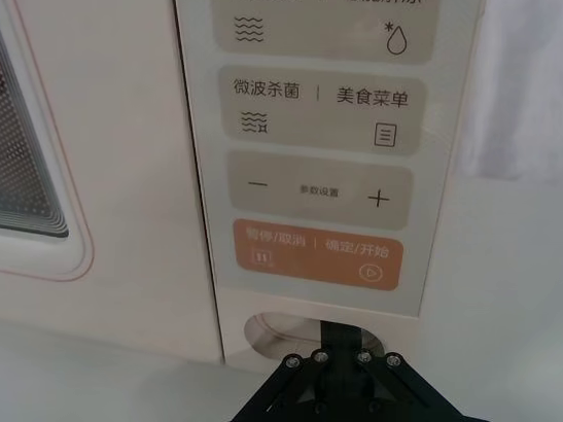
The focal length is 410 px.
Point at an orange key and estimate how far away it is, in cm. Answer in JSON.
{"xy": [315, 252], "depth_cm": 14.1}
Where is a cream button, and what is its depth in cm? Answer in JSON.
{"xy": [280, 332], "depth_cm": 16.7}
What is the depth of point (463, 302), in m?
0.242
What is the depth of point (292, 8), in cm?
10.3
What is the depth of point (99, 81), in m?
0.125
